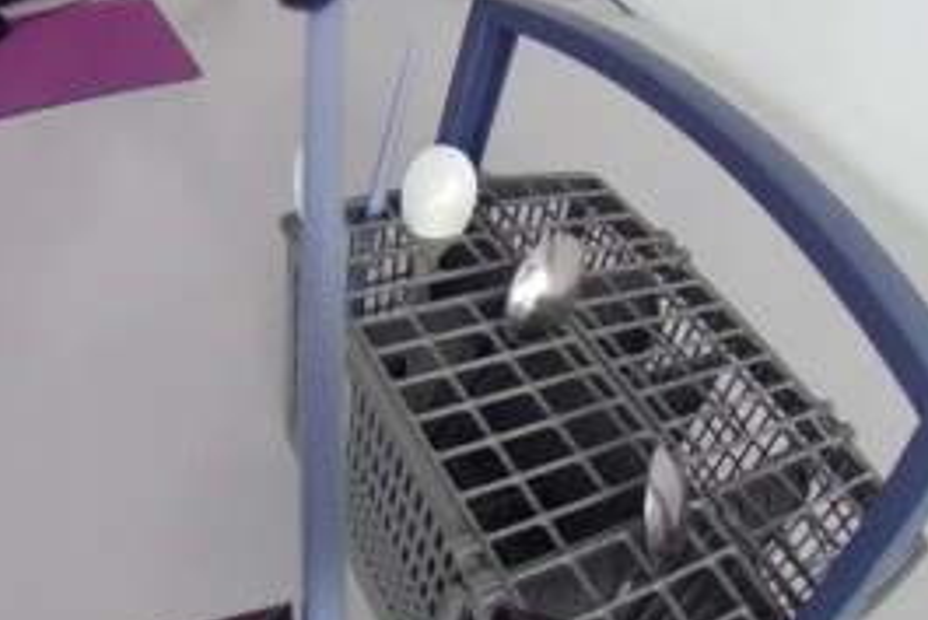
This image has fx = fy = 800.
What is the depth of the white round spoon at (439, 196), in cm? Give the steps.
Real size ≈ 3.7 cm
Edge pixels: (439, 145), (439, 246)
Size in the image = 246 − 145 = 101 px
Depth = focal length × real size ÷ size in the image = 800 × 3.7 ÷ 101 = 29.3 cm
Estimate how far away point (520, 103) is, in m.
0.645
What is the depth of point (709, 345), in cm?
27.0
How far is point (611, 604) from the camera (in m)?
0.195
